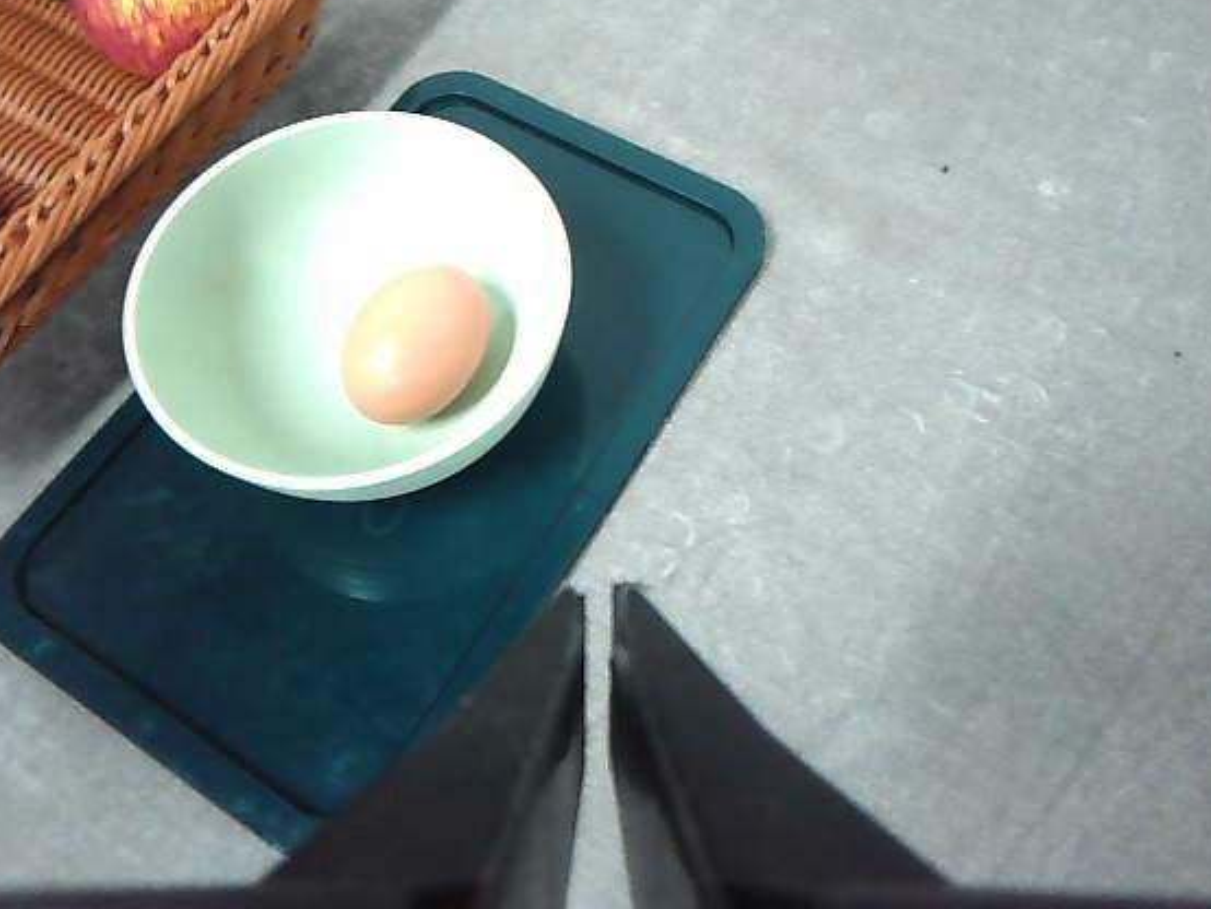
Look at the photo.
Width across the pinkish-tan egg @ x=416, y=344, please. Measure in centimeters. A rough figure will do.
Probably around 6 cm.
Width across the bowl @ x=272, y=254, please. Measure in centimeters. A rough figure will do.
Probably around 13 cm.
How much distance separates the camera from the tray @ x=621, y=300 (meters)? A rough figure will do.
Roughly 0.36 m.
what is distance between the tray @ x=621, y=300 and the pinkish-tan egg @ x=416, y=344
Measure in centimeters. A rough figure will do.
~9 cm
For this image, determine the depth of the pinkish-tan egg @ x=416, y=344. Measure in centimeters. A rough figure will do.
It's about 31 cm away.
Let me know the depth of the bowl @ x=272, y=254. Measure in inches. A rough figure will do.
13 in from the camera.
